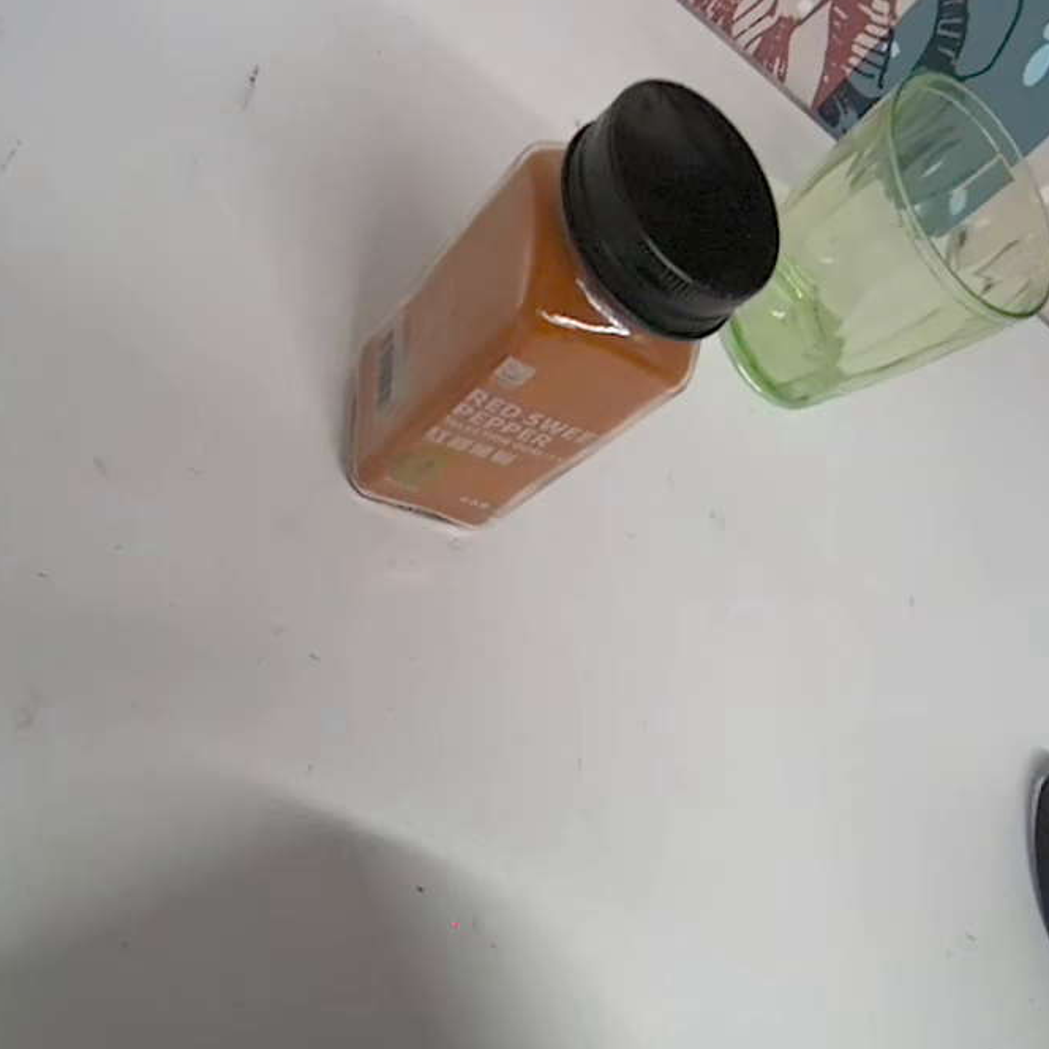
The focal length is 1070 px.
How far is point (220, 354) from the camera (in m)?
0.260
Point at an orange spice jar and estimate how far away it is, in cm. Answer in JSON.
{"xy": [615, 250], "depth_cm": 19.3}
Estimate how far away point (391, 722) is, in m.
0.260
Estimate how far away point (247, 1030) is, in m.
0.225
